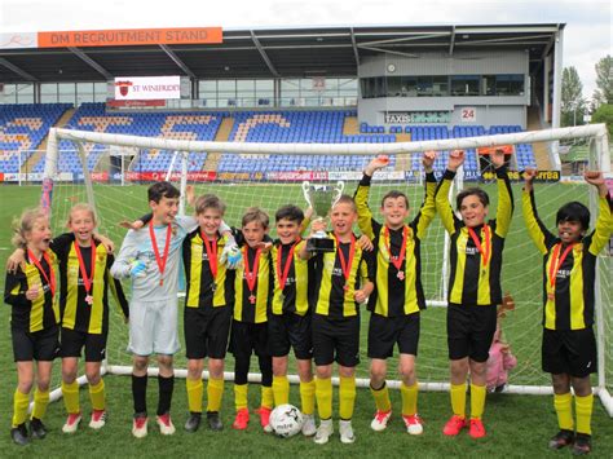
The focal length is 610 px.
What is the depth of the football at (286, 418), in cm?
377.3
